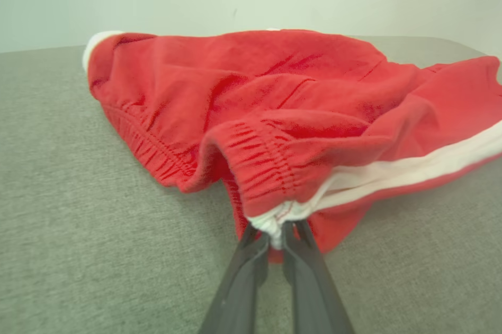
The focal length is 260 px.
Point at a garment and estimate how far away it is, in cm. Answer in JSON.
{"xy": [238, 96], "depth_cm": 17.3}
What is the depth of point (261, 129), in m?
0.102
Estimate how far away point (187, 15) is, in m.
0.479
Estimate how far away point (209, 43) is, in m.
0.197
